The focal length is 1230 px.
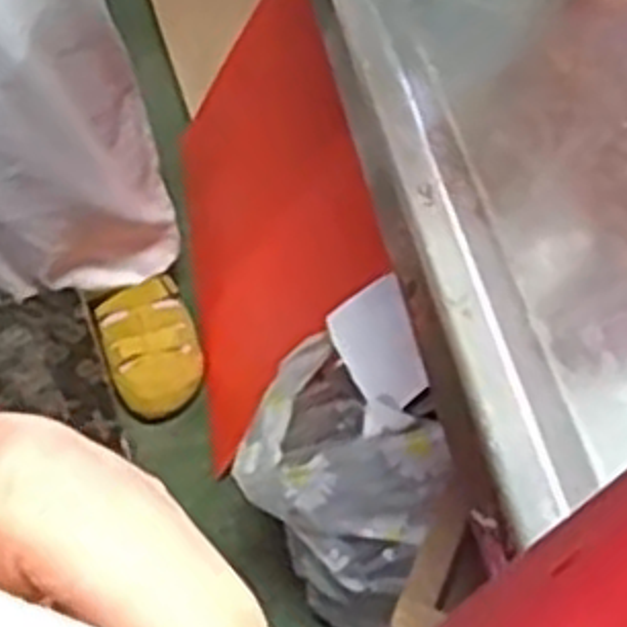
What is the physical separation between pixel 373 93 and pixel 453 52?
0.052 metres

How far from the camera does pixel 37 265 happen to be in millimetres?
1204

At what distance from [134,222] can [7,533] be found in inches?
43.64

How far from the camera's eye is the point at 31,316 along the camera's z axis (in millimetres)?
1223

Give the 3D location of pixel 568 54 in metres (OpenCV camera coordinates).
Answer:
(0.134, -0.136, 0.642)

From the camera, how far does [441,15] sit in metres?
0.649

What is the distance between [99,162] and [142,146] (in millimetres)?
75

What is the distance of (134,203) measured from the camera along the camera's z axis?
1219 mm

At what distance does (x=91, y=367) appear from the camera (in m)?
1.213

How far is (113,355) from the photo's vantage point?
128.2 centimetres

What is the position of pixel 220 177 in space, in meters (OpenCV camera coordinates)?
(-0.109, -0.159, 1.423)

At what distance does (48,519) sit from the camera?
0.464ft

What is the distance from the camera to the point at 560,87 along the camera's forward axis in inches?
24.60

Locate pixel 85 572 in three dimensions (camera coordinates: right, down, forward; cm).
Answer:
(-2.6, 2.9, 14.1)

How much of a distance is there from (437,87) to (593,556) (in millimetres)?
468

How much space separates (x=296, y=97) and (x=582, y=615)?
118.8 centimetres

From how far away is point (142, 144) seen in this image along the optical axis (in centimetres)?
120.1
